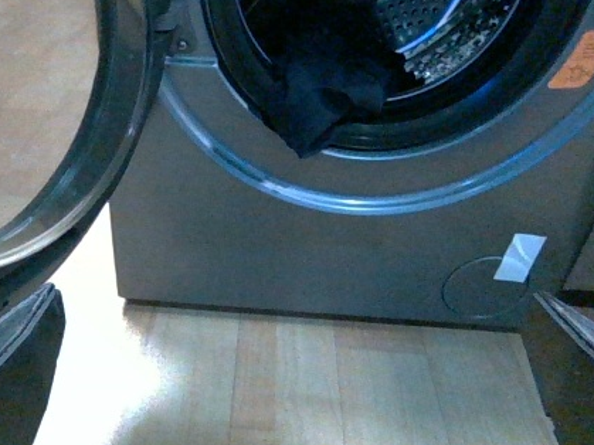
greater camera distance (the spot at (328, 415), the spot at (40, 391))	The spot at (328, 415)
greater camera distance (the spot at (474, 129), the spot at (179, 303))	The spot at (179, 303)
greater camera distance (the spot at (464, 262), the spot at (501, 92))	The spot at (464, 262)
